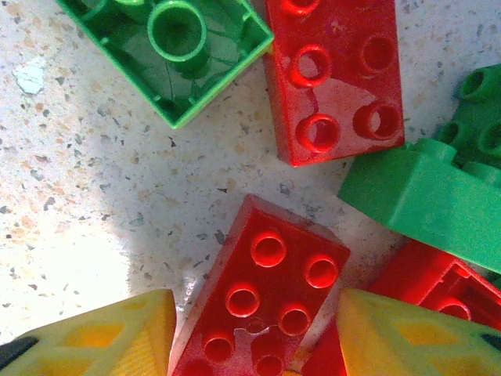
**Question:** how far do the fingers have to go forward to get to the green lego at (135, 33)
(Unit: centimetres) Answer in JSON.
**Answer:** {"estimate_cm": 2.9}

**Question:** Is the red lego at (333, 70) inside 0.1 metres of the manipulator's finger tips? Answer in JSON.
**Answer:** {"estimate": true}

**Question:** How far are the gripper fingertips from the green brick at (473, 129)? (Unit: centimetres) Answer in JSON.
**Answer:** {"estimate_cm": 8.2}

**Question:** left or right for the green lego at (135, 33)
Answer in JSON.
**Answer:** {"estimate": "left"}

